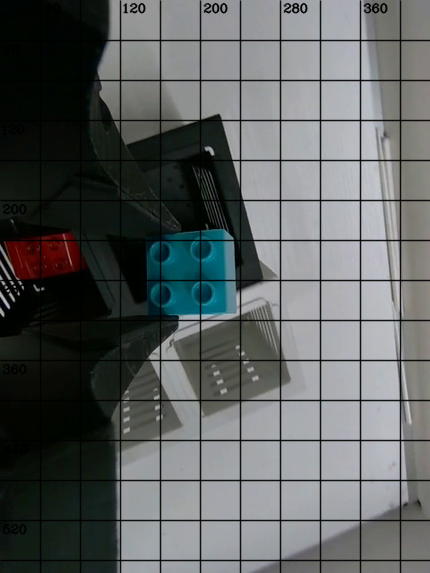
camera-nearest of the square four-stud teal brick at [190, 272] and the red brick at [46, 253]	the square four-stud teal brick
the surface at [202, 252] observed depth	13.2 cm
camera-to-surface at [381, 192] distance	38.1 cm
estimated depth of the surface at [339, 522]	58.7 cm
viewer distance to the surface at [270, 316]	25.9 cm
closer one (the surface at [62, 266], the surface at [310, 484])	the surface at [62, 266]
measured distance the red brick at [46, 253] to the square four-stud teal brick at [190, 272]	17.9 cm
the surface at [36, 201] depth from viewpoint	8.5 cm
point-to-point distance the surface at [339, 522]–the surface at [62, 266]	61.7 cm
